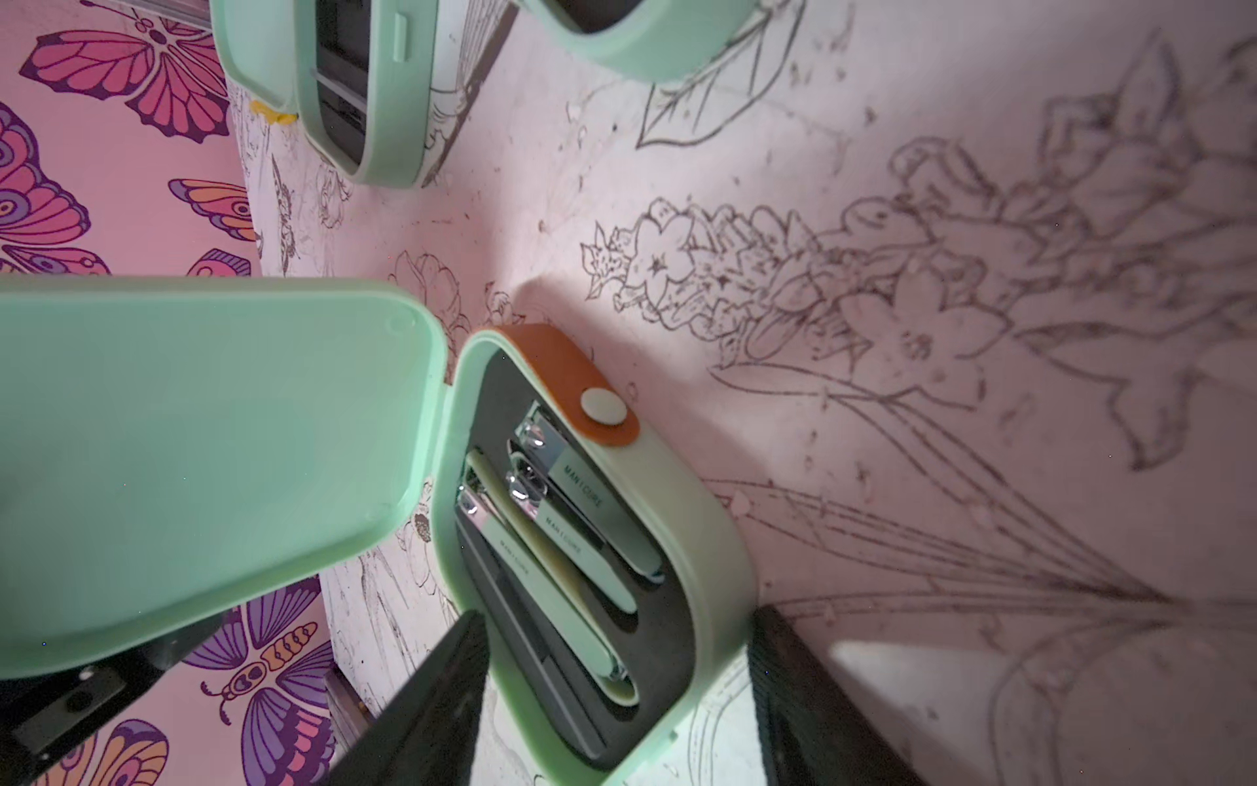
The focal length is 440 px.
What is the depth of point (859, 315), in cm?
7.6
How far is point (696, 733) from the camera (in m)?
0.11
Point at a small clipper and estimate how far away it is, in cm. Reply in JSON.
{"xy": [573, 479], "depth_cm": 11.1}
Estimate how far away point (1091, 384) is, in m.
0.06
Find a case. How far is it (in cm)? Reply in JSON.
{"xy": [237, 421], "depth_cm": 11.9}
